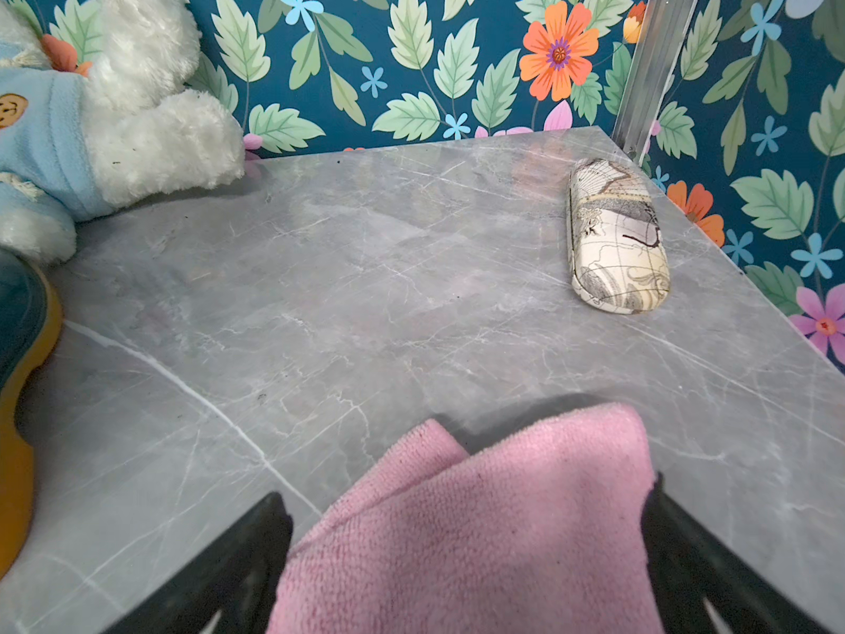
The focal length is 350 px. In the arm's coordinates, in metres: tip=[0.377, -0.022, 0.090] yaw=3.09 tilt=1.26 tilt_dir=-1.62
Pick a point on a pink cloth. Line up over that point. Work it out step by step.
Pink cloth: at (491, 542)
Spot straight below the gripper: (457, 557)
Offset right in the image ≈ 0.013 m
Offset up in the image ≈ 0.005 m
Image right, in the arm's axes = (cos(yaw), sin(yaw)) = (cos(3.09), sin(3.09)) = (-0.999, 0.052)
Image up, in the arm's axes = (-sin(yaw), cos(yaw)) = (-0.052, -0.999)
Move = offset right * image right + offset up * image up = 0.013 * (-0.999, 0.052) + 0.005 * (-0.052, -0.999) = (-0.013, -0.004) m
Goal = tip + move = (0.377, -0.022) + (-0.013, -0.004) = (0.364, -0.026) m
Length of the move = sqrt((-0.013)^2 + (-0.004)^2) = 0.014 m
Lined up to begin with (within 0.02 m)? 0.014 < 0.02, so yes
